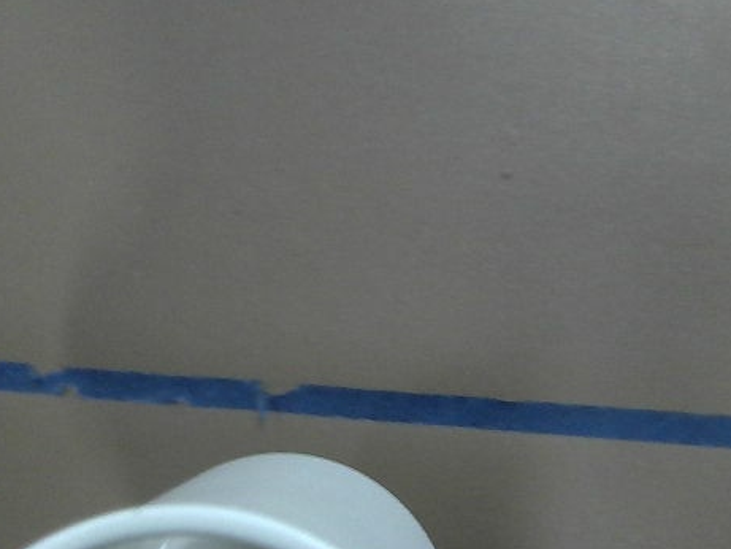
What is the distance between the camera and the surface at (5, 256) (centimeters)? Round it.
24 cm
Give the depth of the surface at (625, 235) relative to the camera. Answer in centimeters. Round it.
22 cm
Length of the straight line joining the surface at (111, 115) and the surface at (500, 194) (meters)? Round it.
0.13 m
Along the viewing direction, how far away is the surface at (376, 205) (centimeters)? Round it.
23 cm
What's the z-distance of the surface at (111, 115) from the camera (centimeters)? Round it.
24 cm
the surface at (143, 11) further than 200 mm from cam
yes
